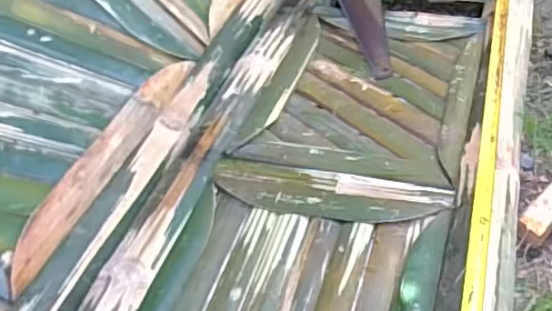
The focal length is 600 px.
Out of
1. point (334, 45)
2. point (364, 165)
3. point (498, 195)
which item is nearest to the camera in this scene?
point (498, 195)

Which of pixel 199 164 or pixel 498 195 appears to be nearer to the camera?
pixel 498 195

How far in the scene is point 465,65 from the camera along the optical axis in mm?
995

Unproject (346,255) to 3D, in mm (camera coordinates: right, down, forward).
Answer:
(95, 129, 788)

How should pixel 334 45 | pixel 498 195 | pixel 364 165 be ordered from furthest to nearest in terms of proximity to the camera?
pixel 334 45
pixel 364 165
pixel 498 195

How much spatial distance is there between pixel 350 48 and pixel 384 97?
144 millimetres

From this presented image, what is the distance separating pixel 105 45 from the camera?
102.1 cm

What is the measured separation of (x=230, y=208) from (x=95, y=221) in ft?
0.597

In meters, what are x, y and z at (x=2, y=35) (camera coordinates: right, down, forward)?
(-0.370, -0.170, 0.922)

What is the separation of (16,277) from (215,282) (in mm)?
233

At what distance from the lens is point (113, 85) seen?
100.5cm

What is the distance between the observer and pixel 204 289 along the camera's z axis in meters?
0.801

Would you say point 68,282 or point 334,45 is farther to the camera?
point 334,45

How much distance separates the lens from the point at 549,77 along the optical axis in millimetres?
1098

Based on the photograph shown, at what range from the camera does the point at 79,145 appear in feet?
3.092

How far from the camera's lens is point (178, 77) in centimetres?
107.9

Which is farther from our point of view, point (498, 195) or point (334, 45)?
point (334, 45)

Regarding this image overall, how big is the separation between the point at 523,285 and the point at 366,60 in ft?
1.548

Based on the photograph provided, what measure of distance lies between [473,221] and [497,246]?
0.097 meters

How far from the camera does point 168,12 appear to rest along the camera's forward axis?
1126 mm

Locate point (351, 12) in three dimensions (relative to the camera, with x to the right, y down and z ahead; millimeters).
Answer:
(149, -280, 1155)

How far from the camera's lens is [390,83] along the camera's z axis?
1.016 meters

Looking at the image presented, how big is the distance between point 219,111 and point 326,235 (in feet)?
1.006
